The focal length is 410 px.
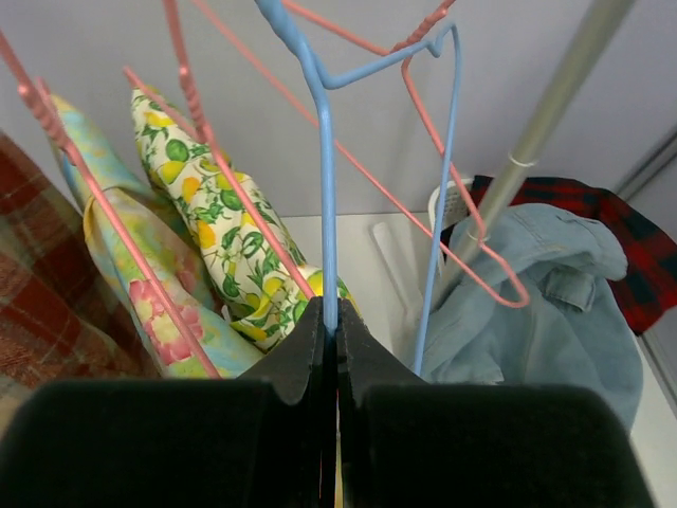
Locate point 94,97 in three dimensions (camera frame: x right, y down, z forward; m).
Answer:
(-0.291, -0.189, 0.483)

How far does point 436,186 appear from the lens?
0.692m

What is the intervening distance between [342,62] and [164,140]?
0.820 ft

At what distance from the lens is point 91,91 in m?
0.475

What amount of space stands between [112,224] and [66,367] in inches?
4.77

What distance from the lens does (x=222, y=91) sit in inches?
19.47

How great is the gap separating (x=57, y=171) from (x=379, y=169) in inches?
18.13

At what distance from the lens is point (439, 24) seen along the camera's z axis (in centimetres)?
45.0

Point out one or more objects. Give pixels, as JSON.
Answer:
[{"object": "bare blue hanger", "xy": [326, 159]}, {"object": "lemon-print garment", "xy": [234, 234]}]

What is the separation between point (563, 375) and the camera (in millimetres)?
493

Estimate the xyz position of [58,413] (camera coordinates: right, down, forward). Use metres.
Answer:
(-0.023, 0.013, 0.033)

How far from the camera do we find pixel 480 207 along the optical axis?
1.264 ft

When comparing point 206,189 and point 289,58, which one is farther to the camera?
point 289,58

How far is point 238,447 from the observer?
0.103 ft

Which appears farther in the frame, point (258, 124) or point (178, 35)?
point (258, 124)

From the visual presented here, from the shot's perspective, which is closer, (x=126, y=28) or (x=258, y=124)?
(x=126, y=28)

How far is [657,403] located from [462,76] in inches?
21.44

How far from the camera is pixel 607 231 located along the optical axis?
0.496 m
